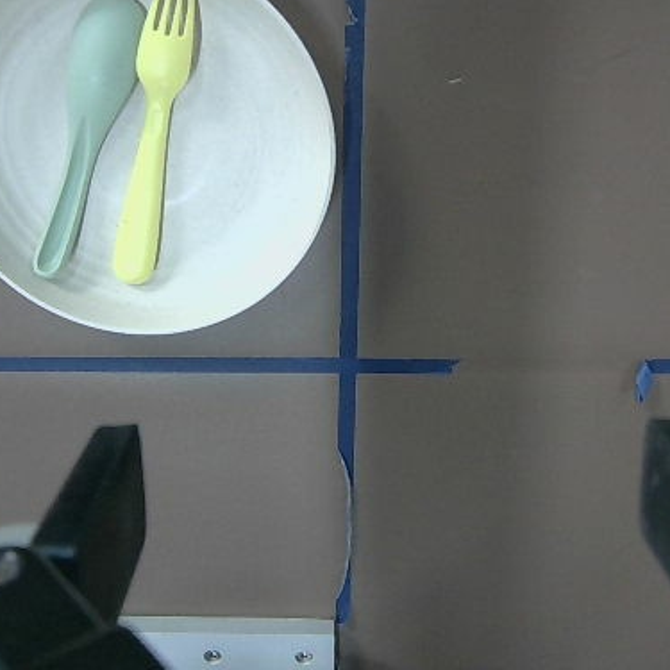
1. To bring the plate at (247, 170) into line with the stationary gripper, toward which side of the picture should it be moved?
Right
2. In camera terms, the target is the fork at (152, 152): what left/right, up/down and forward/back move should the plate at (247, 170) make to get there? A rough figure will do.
5 centimeters to the left, 1 centimeter up, 1 centimeter back
